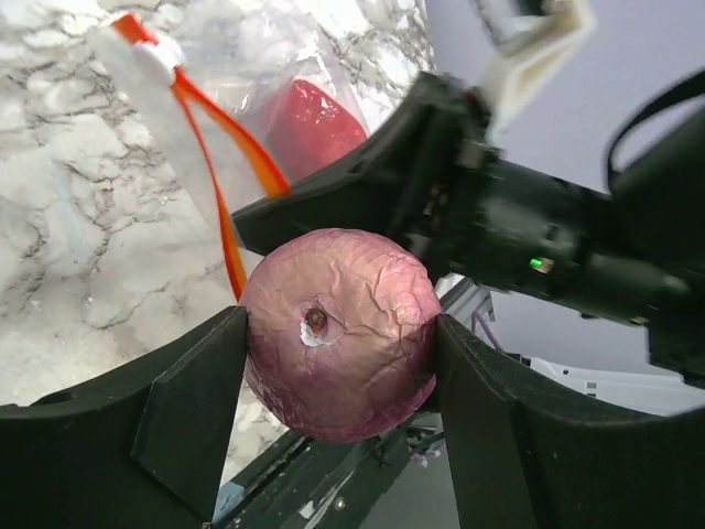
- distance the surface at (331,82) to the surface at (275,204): 31.1 cm
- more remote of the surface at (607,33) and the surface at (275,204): the surface at (607,33)
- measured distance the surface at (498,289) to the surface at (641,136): 55.2 cm
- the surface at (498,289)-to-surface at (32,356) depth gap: 3.0 cm
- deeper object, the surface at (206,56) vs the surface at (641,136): the surface at (641,136)
